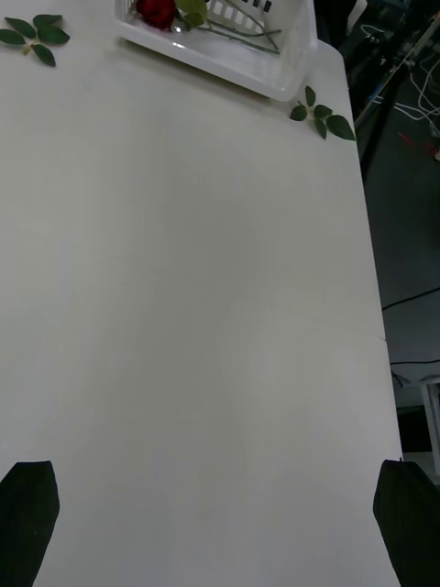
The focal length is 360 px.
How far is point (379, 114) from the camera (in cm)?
115.7
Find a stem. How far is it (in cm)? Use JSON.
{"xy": [213, 31], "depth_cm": 73.6}
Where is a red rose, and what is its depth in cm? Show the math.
Position in the image: (162, 15)
Edge pixels: (141, 15), (174, 15)
Span in the image = 174 - 141 = 33 px
True span ≈ 6.1 cm
Distance = focal length · true span / span in the image = 360 · 6.1 / 33 = 66.5 cm
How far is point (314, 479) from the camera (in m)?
0.362
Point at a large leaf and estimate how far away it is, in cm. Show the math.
Position in the image: (338, 125)
Edge pixels: (329, 116), (353, 140)
Span in the image = √((353 - 329)² + (140 - 116)²) = 34 px
True span ≈ 7.0 cm
Distance = focal length · true span / span in the image = 360 · 7.0 / 34 = 74.1 cm
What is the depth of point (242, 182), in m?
0.554
